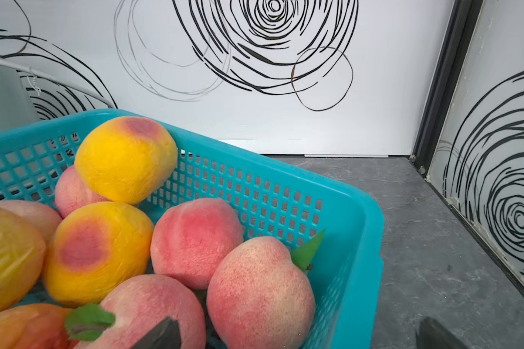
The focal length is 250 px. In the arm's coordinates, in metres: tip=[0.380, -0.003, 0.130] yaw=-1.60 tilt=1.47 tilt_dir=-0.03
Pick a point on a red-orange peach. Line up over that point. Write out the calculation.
Red-orange peach: pixel (149, 298)
Where the gripper would land: below the image
Offset right in the image ≈ -0.095 m
Offset up in the image ≈ 0.035 m
Image right, in the arm's axes = (cos(yaw), sin(yaw)) = (cos(-1.60), sin(-1.60)) = (-0.029, -1.000)
Image up, in the arm's axes = (-sin(yaw), cos(yaw)) = (1.000, -0.029)
Move = offset right × image right + offset up × image up = -0.095 × (-0.029, -1.000) + 0.035 × (1.000, -0.029) = (0.038, 0.094) m
New position = tip + move = (0.380, -0.003) + (0.038, 0.094) = (0.418, 0.091) m
Distance to move = √(0.038² + 0.094²) = 0.101 m
Lined up already (within 0.02 m)? 0.101 ≥ 0.02, so no
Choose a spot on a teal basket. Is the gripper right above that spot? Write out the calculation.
Teal basket: pixel (287, 203)
Where the gripper would land: below the image
Offset right in the image ≈ -0.013 m
Offset up in the image ≈ 0.125 m
Image right, in the arm's axes = (cos(yaw), sin(yaw)) = (cos(-1.60), sin(-1.60)) = (-0.029, -1.000)
Image up, in the arm's axes = (-sin(yaw), cos(yaw)) = (1.000, -0.029)
Move = offset right × image right + offset up × image up = -0.013 × (-0.029, -1.000) + 0.125 × (1.000, -0.029) = (0.125, 0.009) m
New position = tip + move = (0.380, -0.003) + (0.125, 0.009) = (0.505, 0.006) m
Distance to move = √(0.125² + 0.009²) = 0.125 m
Lined up (within 0.02 m)? 0.125 ≥ 0.02, so no
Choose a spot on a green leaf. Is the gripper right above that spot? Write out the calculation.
Green leaf: pixel (87, 320)
Where the gripper would land: below the image
Offset right in the image ≈ -0.131 m
Offset up in the image ≈ 0.026 m
Image right, in the arm's axes = (cos(yaw), sin(yaw)) = (cos(-1.60), sin(-1.60)) = (-0.029, -1.000)
Image up, in the arm's axes = (-sin(yaw), cos(yaw)) = (1.000, -0.029)
Move = offset right × image right + offset up × image up = -0.131 × (-0.029, -1.000) + 0.026 × (1.000, -0.029) = (0.030, 0.130) m
New position = tip + move = (0.380, -0.003) + (0.030, 0.130) = (0.410, 0.127) m
Distance to move = √(0.030² + 0.130²) = 0.133 m
Lined up (within 0.02 m)? 0.133 ≥ 0.02, so no
